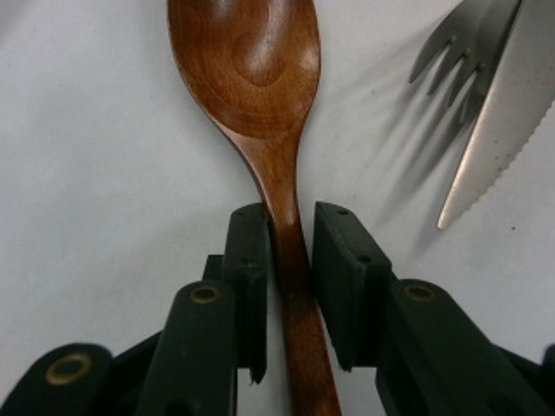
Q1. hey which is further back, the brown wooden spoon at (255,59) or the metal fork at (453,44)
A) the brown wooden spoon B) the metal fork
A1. B

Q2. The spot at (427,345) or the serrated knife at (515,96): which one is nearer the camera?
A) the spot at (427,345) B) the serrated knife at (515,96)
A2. A

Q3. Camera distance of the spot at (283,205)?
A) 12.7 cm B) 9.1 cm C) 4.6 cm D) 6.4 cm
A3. B

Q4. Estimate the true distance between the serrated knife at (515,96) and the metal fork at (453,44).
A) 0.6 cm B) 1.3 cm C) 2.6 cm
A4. C

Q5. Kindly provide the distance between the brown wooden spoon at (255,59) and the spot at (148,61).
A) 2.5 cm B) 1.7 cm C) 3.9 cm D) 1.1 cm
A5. C

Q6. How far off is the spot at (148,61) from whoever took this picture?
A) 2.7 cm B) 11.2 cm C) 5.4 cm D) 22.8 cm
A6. B

